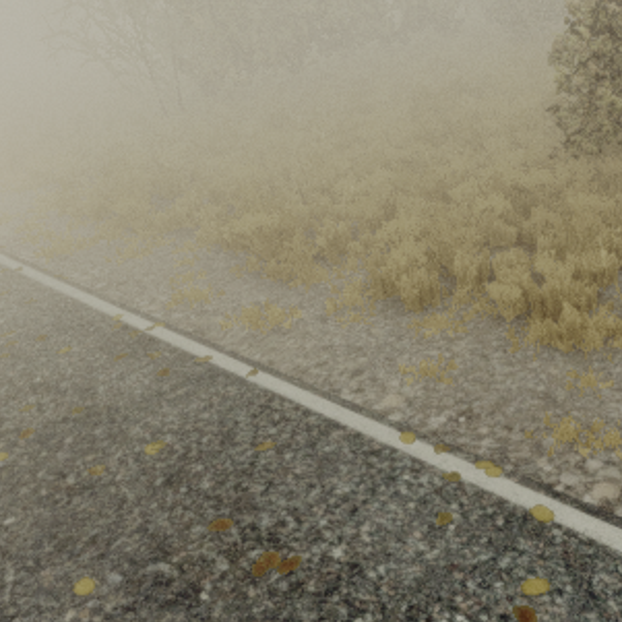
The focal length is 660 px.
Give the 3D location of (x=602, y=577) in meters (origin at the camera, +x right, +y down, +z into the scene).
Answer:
(1.58, 1.45, 3.32)

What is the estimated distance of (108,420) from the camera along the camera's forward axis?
19.8ft

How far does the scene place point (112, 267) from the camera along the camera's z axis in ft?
33.7

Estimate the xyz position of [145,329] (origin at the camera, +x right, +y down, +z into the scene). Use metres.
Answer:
(-1.69, 0.21, 7.64)

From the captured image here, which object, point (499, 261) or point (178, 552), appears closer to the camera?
point (178, 552)

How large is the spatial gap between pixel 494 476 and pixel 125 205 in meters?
8.49

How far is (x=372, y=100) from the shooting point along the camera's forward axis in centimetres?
1687

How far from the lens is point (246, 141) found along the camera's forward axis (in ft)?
50.7

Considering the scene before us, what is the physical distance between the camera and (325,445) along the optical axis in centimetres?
501

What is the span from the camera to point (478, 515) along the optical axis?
3.97 metres

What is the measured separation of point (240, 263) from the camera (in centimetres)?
930

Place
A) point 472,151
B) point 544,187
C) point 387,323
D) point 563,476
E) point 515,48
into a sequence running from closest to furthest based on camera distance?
point 563,476, point 387,323, point 544,187, point 472,151, point 515,48

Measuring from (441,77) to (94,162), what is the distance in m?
9.36

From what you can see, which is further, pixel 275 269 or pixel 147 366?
pixel 275 269

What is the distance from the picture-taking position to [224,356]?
22.0 ft

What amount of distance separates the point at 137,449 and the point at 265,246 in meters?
4.23

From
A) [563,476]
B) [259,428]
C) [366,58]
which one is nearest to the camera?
[563,476]

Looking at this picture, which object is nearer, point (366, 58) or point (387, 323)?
point (387, 323)

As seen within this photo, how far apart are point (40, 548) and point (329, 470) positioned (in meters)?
1.91

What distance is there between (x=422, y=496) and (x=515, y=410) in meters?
1.26

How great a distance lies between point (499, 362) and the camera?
567 cm

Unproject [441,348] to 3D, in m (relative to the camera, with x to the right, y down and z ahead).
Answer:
(1.25, 0.35, 6.13)

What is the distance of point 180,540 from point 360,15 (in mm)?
22265
